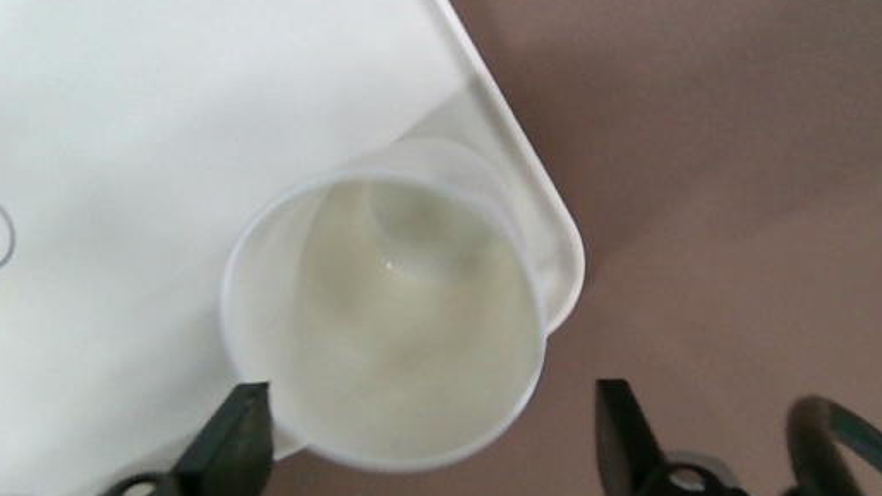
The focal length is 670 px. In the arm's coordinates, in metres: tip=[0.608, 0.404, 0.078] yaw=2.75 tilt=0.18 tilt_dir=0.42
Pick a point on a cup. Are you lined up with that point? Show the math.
Cup: pixel (381, 297)
Going straight down, the gripper lands at: (465, 288)
Gap right in the picture: about -0.028 m
Gap up in the picture: about -0.002 m
Picture right, in the arm's axes = (cos(yaw), sin(yaw)) = (cos(2.75), sin(2.75)) = (-0.924, 0.382)
Picture up, in the arm's axes = (-sin(yaw), cos(yaw)) = (-0.382, -0.924)
Move = gap right * picture right + gap up * picture up = -0.028 * (-0.924, 0.382) + (-0.002) * (-0.382, -0.924) = (0.027, -0.009) m
Target = tip + move = (0.608, 0.404) + (0.027, -0.009) = (0.635, 0.395) m
Distance to move = sqrt(0.027^2 + (-0.009)^2) = 0.028 m
Lined up (within 0.02 m)? 0.028 >= 0.02, so no
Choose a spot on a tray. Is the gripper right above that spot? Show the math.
Tray: pixel (187, 11)
Going straight down, the gripper lands at: (465, 288)
Gap right in the picture: about -0.091 m
Gap up in the picture: about 0.094 m
Picture right, in the arm's axes = (cos(yaw), sin(yaw)) = (cos(2.75), sin(2.75)) = (-0.924, 0.382)
Picture up, in the arm's axes = (-sin(yaw), cos(yaw)) = (-0.382, -0.924)
Move = gap right * picture right + gap up * picture up = -0.091 * (-0.924, 0.382) + 0.094 * (-0.382, -0.924) = (0.048, -0.122) m
Target = tip + move = (0.608, 0.404) + (0.048, -0.122) = (0.656, 0.282) m
Distance to move = sqrt(0.048^2 + (-0.122)^2) = 0.131 m
Lined up (within 0.02 m)? 0.131 >= 0.02, so no
